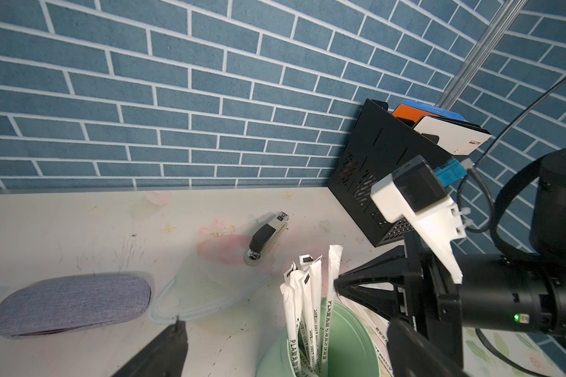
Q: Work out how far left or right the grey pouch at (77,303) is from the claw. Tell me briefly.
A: Best guess: 29 cm to the left.
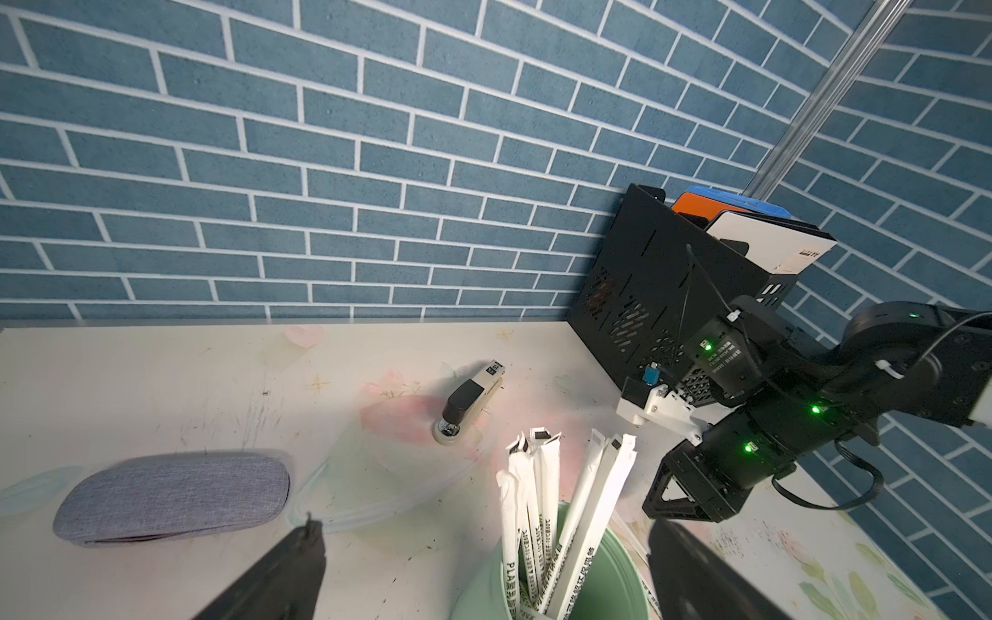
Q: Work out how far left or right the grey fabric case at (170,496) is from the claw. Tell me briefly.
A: Best guess: 28 cm to the left.
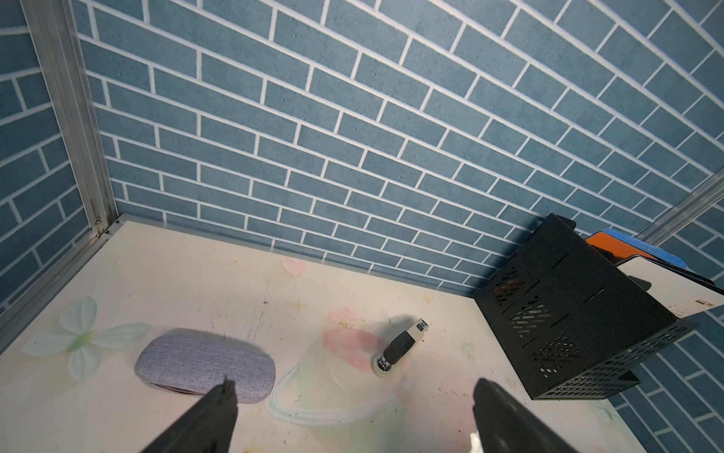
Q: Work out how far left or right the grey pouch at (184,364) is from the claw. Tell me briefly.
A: Best guess: 21 cm to the left.
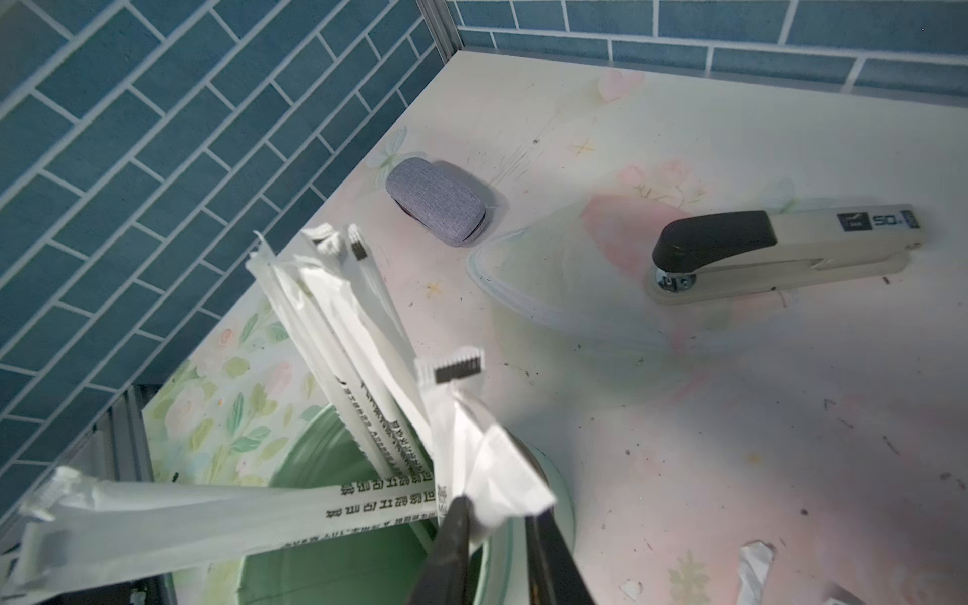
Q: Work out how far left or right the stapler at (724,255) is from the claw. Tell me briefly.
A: Best guess: 15 cm to the right.
